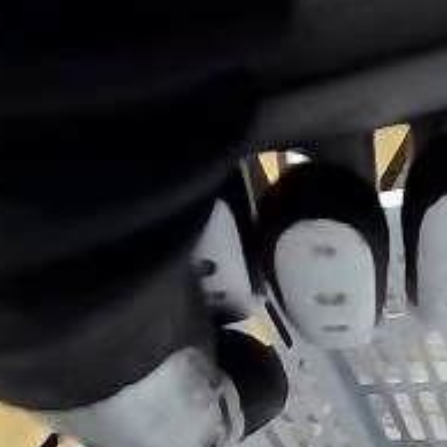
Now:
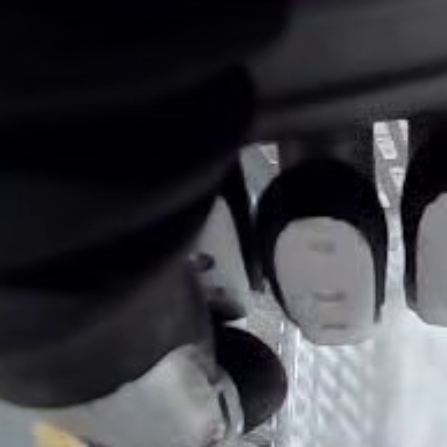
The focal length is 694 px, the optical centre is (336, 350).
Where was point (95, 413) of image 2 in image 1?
on the gripper
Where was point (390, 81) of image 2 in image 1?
on the gripper
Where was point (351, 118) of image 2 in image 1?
on the gripper
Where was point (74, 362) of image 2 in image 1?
on the gripper
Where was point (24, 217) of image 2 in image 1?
on the gripper
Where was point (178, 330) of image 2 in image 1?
on the gripper
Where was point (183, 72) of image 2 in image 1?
on the gripper
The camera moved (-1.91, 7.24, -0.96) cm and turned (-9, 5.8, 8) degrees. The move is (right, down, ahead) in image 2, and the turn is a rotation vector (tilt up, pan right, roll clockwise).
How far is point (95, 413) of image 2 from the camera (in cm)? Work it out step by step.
Same point in image 1: it moves with the camera, so can't triangulate
Depth by eye ≈ 8.5 cm
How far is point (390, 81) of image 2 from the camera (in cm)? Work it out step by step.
Same point in image 1: it moves with the camera, so can't triangulate
Depth by eye ≈ 7.3 cm
